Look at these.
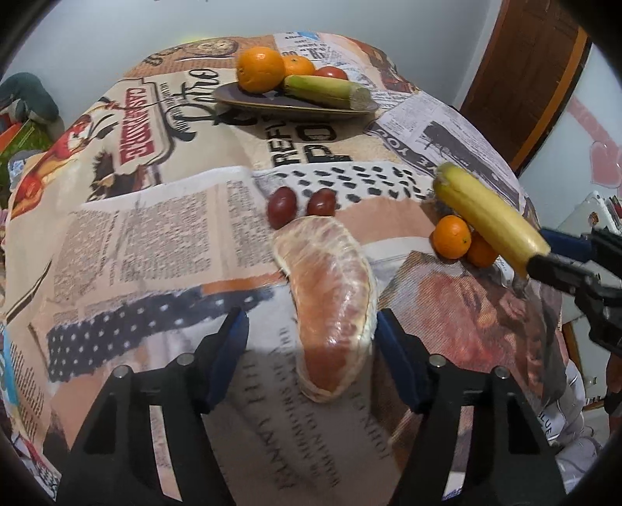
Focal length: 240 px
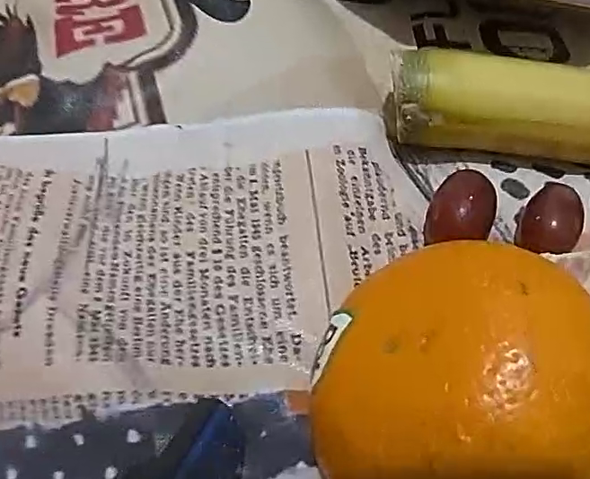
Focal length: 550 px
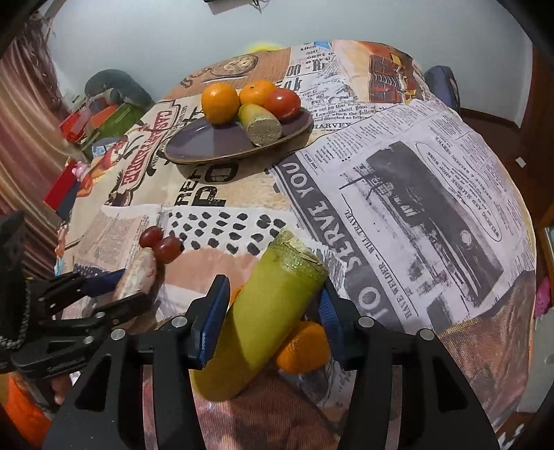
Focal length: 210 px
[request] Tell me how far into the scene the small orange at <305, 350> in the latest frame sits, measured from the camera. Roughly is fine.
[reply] About 101 mm from the camera.
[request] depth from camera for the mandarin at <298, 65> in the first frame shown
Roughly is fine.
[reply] Estimated at 250 mm.
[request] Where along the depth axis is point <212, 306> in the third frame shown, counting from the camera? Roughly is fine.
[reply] 85 mm or so.
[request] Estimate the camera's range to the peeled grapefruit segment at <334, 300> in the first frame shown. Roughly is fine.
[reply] It's roughly 114 mm from the lens.
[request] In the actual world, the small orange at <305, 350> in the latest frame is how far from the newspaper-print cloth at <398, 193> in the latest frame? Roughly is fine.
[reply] ~145 mm
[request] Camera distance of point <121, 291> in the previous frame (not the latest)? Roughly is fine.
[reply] Somewhere near 147 mm.
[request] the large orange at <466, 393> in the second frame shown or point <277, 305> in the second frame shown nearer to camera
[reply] The large orange at <466, 393> in the second frame shown is closer to the camera.
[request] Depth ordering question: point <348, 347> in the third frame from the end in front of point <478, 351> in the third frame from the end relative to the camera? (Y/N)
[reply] Y
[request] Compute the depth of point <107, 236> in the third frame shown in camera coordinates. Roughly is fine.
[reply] 230 mm, roughly.
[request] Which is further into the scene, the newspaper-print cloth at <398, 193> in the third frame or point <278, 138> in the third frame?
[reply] That would be point <278, 138> in the third frame.
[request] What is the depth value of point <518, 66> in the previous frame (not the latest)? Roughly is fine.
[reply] Estimated at 164 mm.
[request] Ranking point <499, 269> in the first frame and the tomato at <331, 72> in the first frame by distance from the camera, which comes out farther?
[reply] The tomato at <331, 72> in the first frame lies farther out.
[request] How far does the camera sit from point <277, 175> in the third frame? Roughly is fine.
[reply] Estimated at 202 mm.
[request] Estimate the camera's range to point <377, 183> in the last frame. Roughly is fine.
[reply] It's roughly 171 mm from the lens.
